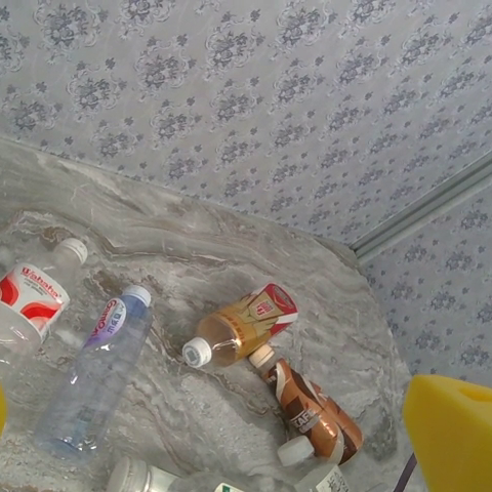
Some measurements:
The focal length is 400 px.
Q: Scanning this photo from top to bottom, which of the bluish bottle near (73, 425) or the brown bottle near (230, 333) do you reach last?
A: The bluish bottle
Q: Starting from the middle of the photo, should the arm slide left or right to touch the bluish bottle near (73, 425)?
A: Left
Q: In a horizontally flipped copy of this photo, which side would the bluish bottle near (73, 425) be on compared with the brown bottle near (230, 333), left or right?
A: Right
